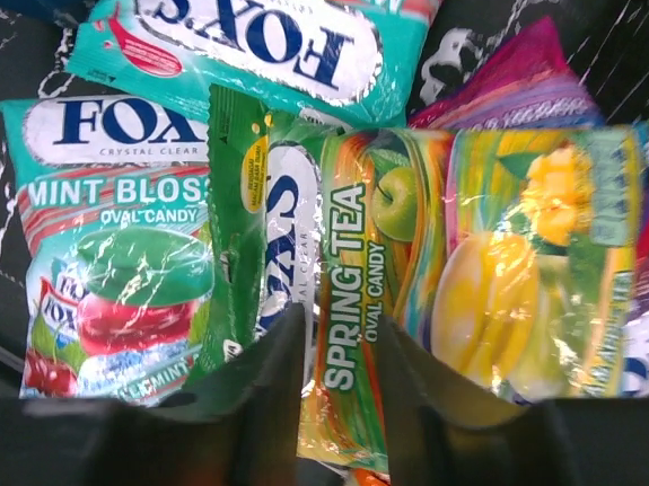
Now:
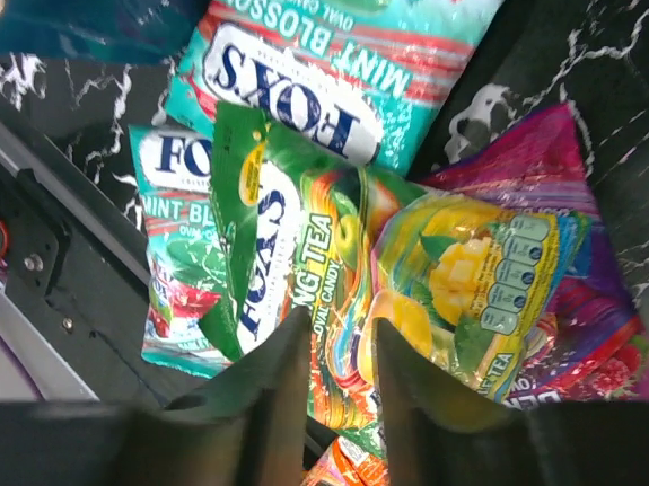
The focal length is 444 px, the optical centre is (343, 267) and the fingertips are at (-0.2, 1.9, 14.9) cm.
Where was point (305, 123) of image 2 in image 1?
[283, 54]
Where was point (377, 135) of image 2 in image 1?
[376, 55]
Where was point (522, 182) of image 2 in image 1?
[531, 80]
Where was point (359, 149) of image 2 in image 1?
[353, 75]
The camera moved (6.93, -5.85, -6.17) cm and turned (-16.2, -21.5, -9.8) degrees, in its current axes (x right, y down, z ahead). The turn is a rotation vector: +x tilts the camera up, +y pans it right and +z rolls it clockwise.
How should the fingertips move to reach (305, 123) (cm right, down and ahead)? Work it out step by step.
Same point in image 1: (283, 54)
Lens distortion: small
Without the rotation = (283, 54) rotated by (16.2, 21.5, 9.8) degrees = (519, -138)
Shift in y = -138 - 123 = -261 px
Pixels from centre = -138 - 267 = -405 px
Depth = (focal length * move down - pixels from centre * move ahead) / shift = (444 * (-5.85) - (-405) * (-6.17)) / (-261) = (-2597.4 - 2498.85) / (-261) = -5096.25 / (-261) = 19.5 cm
Right of the camera = (x - centre x) * depth / focal length = (305 - 343) * 19.5 / 444 = -1.7 cm
Down from the camera = (y - centre y) * depth / focal length = (123 - 267) * 19.5 / 444 = -6.3 cm
Offset = (right, down, depth) - fingertips = (-1.7, -6.3, 19.5) - (-0.2, 1.9, 14.9) = (-1.5, -8.2, 4.6) cm
Would the fingertips close on that exact spot? no
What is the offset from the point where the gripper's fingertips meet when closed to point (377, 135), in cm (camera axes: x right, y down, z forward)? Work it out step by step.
Same point in image 1: (376, 55)
Lens distortion: small
Without the rotation = (376, 55) rotated by (16.2, 21.5, 9.8) degrees = (653, -148)
Shift in y = -148 - 135 = -283 px
Pixels from centre = -148 - 267 = -415 px
Depth = (focal length * move down - pixels from centre * move ahead) / shift = (444 * (-5.85) - (-415) * (-6.17)) / (-283) = (-2597.4 - 2560.55) / (-283) = -5157.95 / (-283) = 18.2 cm
Right of the camera = (x - centre x) * depth / focal length = (377 - 343) * 18.2 / 444 = 1.4 cm
Down from the camera = (y - centre y) * depth / focal length = (135 - 267) * 18.2 / 444 = -5.4 cm
Offset = (right, down, depth) - fingertips = (1.4, -5.4, 18.2) - (-0.2, 1.9, 14.9) = (1.6, -7.3, 3.3) cm
Would the fingertips close on that exact spot? no
